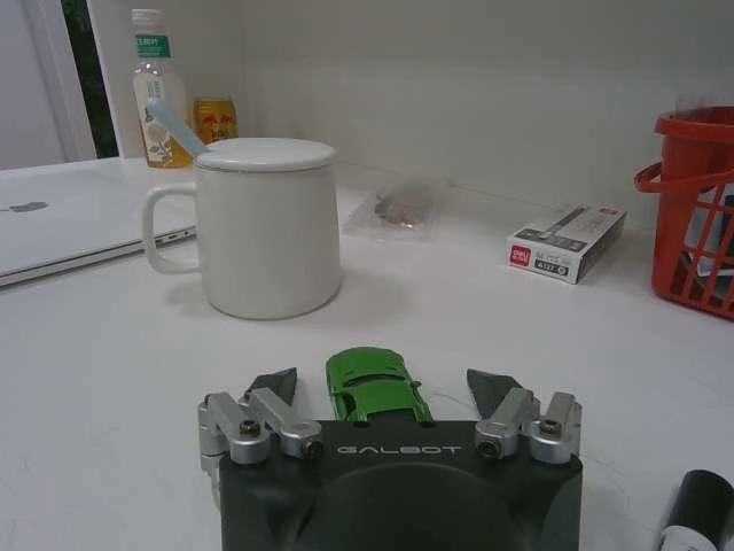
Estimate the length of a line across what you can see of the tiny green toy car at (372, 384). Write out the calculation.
Actual span ~ 4.2 cm
Edge pixels: (327, 384), (420, 384)
Span in pixels = 420 - 327 = 93 px
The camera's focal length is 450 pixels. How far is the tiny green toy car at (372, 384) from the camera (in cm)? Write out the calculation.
Depth = focal length * actual span / span in pixels = 450 * 4.2 / 93 = 20.3 cm
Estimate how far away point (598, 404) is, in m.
0.213
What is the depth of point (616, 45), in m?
0.414
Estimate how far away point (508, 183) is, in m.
0.532
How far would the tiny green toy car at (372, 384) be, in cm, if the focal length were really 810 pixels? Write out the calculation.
Depth = focal length * actual span / span in pixels = 810 * 4.2 / 93 = 36.6 cm
